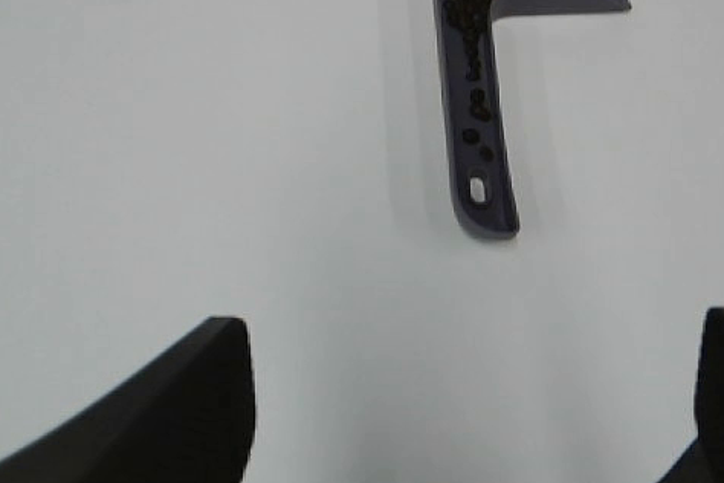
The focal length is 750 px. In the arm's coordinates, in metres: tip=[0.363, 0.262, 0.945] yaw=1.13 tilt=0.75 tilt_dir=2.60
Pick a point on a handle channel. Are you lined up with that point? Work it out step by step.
Handle channel: at (478, 107)
Spot straight below the gripper: (413, 430)
Offset right in the image ≈ 0.029 m
Offset up in the image ≈ 0.156 m
Image right, in the arm's axes = (cos(yaw), sin(yaw)) = (cos(1.13), sin(1.13)) = (0.427, 0.904)
Image up, in the arm's axes = (-sin(yaw), cos(yaw)) = (-0.904, 0.427)
Move = offset right × image right + offset up × image up = 0.029 × (0.427, 0.904) + 0.156 × (-0.904, 0.427) = (-0.129, 0.093) m
New position = tip + move = (0.363, 0.262) + (-0.129, 0.093) = (0.234, 0.355) m
Distance to move = √((-0.129)² + 0.093²) = 0.159 m
Lined up (within 0.02 m)? 0.159 ≥ 0.02, so no
